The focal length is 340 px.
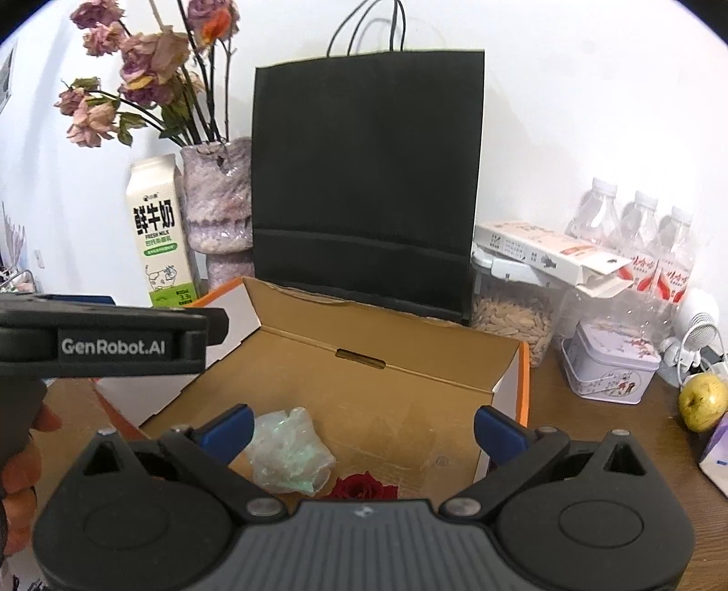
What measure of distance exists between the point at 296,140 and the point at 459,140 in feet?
0.547

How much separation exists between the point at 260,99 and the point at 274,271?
20.9 centimetres

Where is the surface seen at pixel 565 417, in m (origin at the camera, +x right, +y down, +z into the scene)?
(0.202, 0.090, 0.291)

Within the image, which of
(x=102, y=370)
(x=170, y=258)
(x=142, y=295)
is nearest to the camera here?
(x=102, y=370)

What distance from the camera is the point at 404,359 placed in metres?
0.347

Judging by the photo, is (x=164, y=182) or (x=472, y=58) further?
(x=164, y=182)

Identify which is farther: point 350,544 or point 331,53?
point 331,53

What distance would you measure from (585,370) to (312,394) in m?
0.286

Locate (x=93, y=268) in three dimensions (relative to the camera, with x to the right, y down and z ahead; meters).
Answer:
(-0.807, -0.178, 0.752)

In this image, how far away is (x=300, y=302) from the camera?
367mm

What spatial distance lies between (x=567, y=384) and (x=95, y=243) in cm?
108.0

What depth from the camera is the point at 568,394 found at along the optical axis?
0.319 meters

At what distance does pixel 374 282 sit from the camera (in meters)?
0.358

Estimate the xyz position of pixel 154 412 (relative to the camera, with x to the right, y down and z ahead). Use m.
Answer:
(-0.205, 0.082, 0.277)

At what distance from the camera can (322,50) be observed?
1.089 feet

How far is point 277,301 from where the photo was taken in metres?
0.380

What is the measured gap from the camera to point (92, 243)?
69.7 centimetres

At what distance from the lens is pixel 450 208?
28.9cm

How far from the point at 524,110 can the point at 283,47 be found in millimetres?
333

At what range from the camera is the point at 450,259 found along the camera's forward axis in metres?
0.314

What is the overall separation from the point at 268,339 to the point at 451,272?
0.224 meters

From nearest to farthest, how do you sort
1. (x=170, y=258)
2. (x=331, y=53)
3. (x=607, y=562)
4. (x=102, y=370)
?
1. (x=607, y=562)
2. (x=102, y=370)
3. (x=331, y=53)
4. (x=170, y=258)

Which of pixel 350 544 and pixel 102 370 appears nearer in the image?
pixel 350 544
